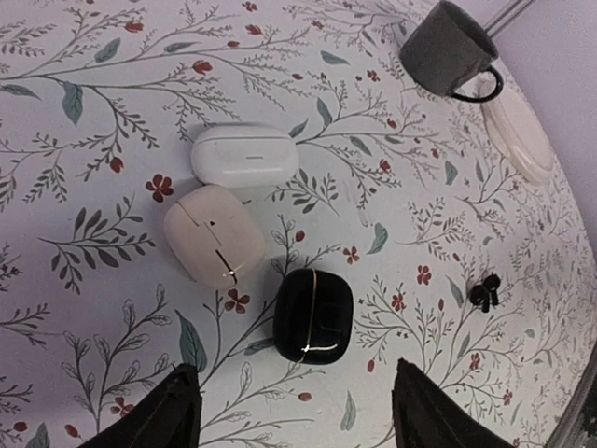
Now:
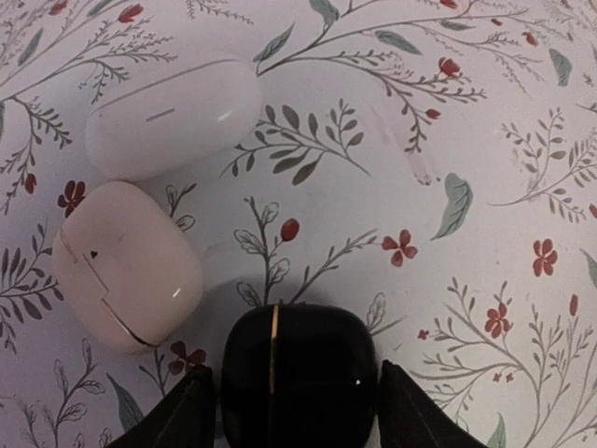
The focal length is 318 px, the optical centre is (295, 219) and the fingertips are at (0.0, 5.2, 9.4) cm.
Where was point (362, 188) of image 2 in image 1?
[335, 221]
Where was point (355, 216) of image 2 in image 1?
[331, 234]
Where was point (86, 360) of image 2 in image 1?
[158, 299]
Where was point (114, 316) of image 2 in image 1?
[222, 261]
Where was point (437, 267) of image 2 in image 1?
[368, 268]
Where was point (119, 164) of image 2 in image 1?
[223, 177]
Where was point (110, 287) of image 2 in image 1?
[223, 243]
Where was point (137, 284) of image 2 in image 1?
[239, 244]
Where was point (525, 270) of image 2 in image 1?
[413, 279]
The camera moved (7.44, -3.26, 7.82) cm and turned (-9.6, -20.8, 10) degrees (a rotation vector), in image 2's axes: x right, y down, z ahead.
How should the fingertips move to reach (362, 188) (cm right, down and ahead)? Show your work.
In image 1: (335, 221)
Lens distortion: small
With the camera's turn undone = (335, 221) rotated by (9.6, 20.8, -10) degrees = (460, 145)
Shift in x = 460 - 362 = 98 px
Pixels from centre = 460 - 295 = 165 px
Depth = (focal length * move right - pixels from centre * move ahead) / shift = (318 * 7.44 - 165 * 7.82) / 98 = (2365.92 - 1290.3) / 98 = 1075.62 / 98 = 11.0 cm
Right of the camera = (x - centre x) * depth / focal length = (362 - 295) * 11.0 / 318 = 2.3 cm
Down from the camera = (y - centre y) * depth / focal length = (188 - 219) * 11.0 / 318 = -1.1 cm
From the fingertips = (right, down, depth) - fingertips = (2.3, -1.1, 11.0) - (0.0, 5.2, 9.4) = (2.3, -6.3, 1.6) cm
Between the fingers? no
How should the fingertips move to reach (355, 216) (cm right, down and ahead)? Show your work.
In image 1: (331, 234)
Lens distortion: small
With the camera's turn undone = (331, 234) rotated by (9.6, 20.8, -10) degrees = (457, 160)
Shift in x = 457 - 355 = 102 px
Pixels from centre = 457 - 295 = 162 px
Depth = (focal length * move right - pixels from centre * move ahead) / shift = (318 * 7.44 - 162 * 7.82) / 102 = (2365.92 - 1266.84) / 102 = 1099.08 / 102 = 10.8 cm
Right of the camera = (x - centre x) * depth / focal length = (355 - 295) * 10.8 / 318 = 2.0 cm
Down from the camera = (y - centre y) * depth / focal length = (216 - 219) * 10.8 / 318 = -0.1 cm
From the fingertips = (right, down, depth) - fingertips = (2.0, -0.1, 10.8) - (0.0, 5.2, 9.4) = (2.0, -5.3, 1.4) cm
Between the fingers? no
